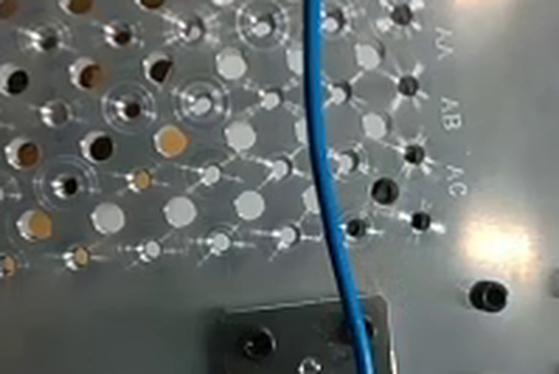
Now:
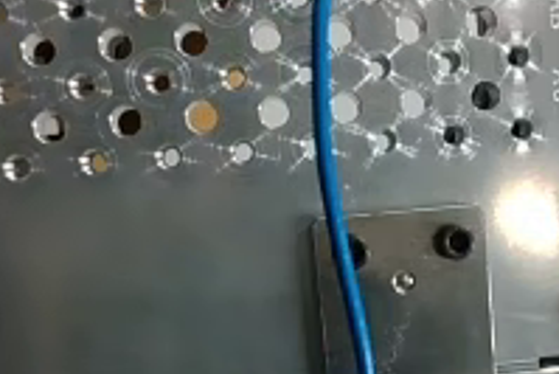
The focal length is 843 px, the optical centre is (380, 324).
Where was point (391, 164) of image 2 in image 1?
[296, 257]
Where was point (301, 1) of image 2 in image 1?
[205, 107]
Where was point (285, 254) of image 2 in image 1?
[194, 346]
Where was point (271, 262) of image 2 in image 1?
[181, 355]
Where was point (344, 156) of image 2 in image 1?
[250, 251]
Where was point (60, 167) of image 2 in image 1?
out of view
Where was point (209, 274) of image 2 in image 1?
[120, 368]
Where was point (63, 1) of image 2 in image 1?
out of view
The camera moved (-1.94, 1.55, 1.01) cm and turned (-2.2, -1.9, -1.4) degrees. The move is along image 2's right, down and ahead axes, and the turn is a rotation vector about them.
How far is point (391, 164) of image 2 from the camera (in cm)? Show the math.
In image 1: (296, 257)
Lens distortion: small
Without the rotation = (296, 257) rotated by (2.2, 1.9, 1.4) degrees = (326, 223)
Parallax in x = 326 - 391 = -65 px
Pixels from centre = 326 - 380 = -54 px
Depth = (focal length × move right - pixels from centre × move ahead) / parallax = (843 × (-1.94) - (-54) × 1.01) / (-65) = (-1635.42 - (-54.54)) / (-65) = -1580.88 / (-65) = 24.3 cm
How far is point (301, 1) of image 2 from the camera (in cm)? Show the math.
In image 1: (205, 107)
Lens distortion: small
Without the rotation = (205, 107) rotated by (2.2, 1.9, 1.4) degrees = (238, 70)
Parallax in y = 70 - 1 = 69 px
Pixels from centre = 70 - 324 = -254 px
Depth = (focal length × move down - pixels from centre × move ahead) / parallax = (843 × 1.55 - (-254) × 1.01) / 69 = (1306.65 - (-256.54)) / 69 = 1563.19 / 69 = 22.7 cm
